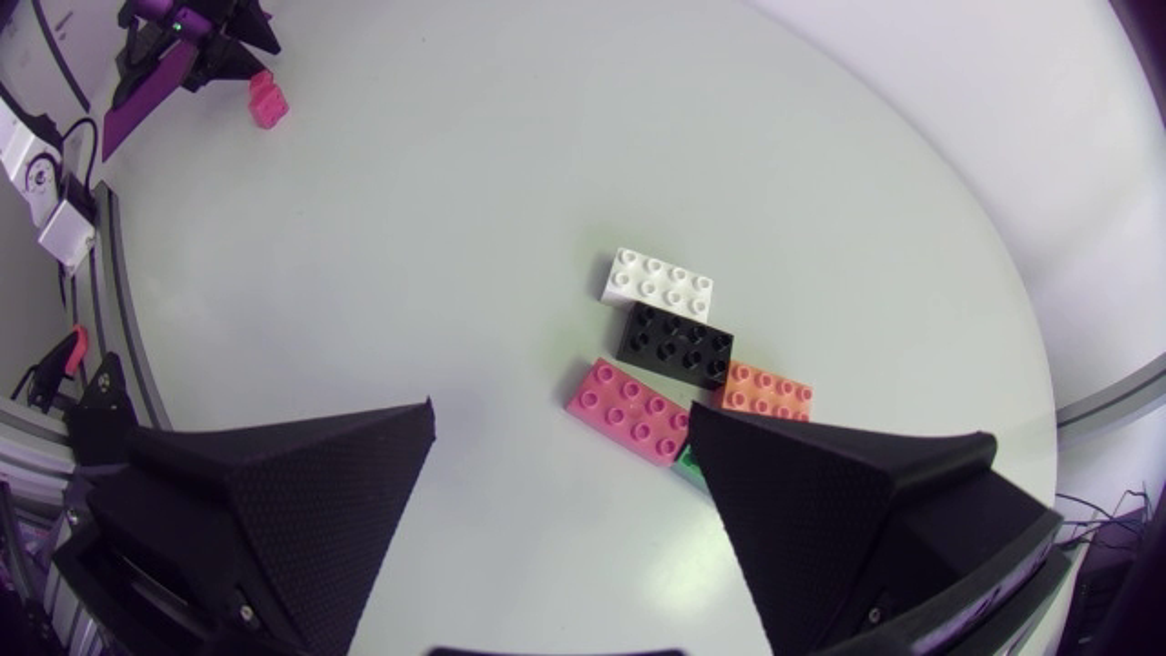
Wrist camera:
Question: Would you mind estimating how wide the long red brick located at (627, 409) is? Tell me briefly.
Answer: About 3.3 cm.

